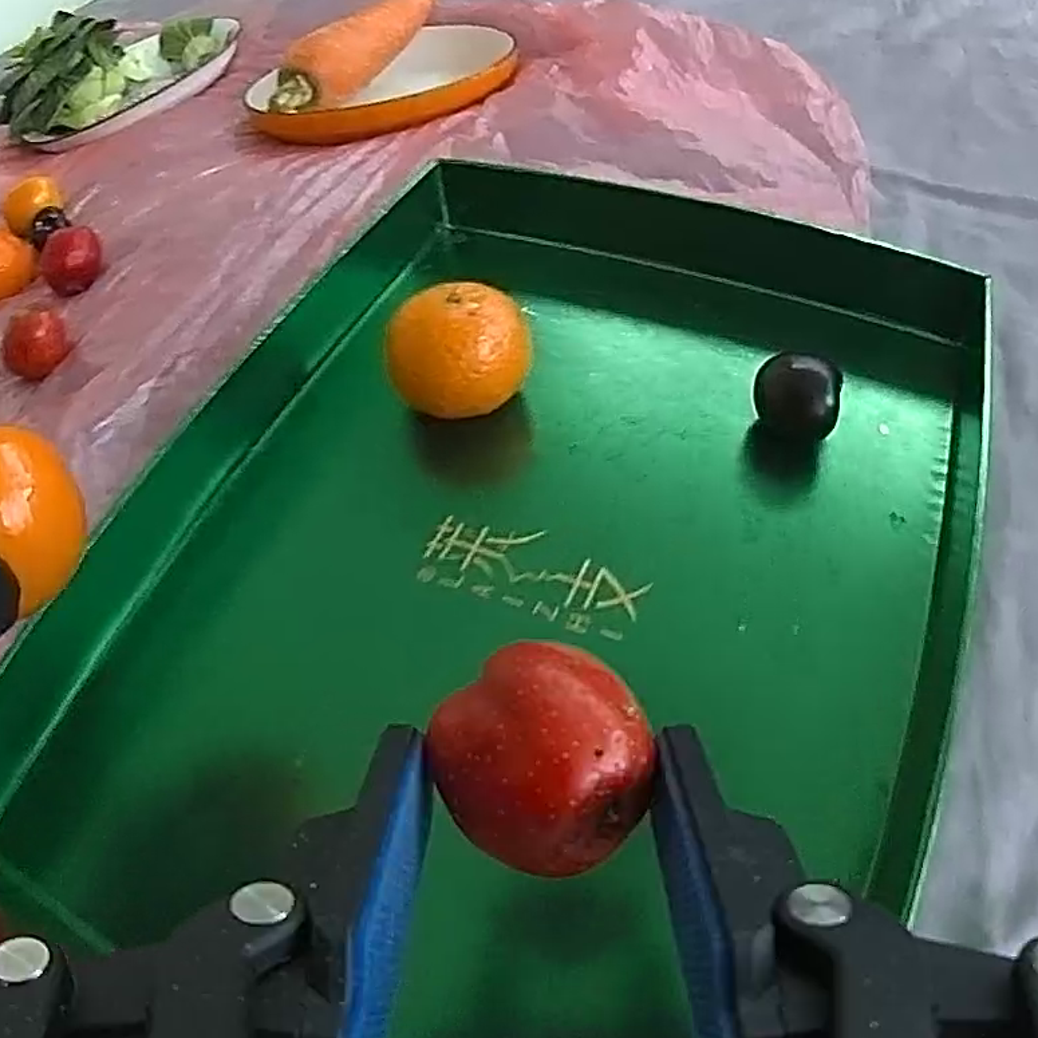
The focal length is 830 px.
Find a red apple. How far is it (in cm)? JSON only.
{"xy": [543, 758], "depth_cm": 10.6}
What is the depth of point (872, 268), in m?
0.264
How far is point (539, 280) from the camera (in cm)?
30.1
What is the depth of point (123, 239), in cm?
36.1
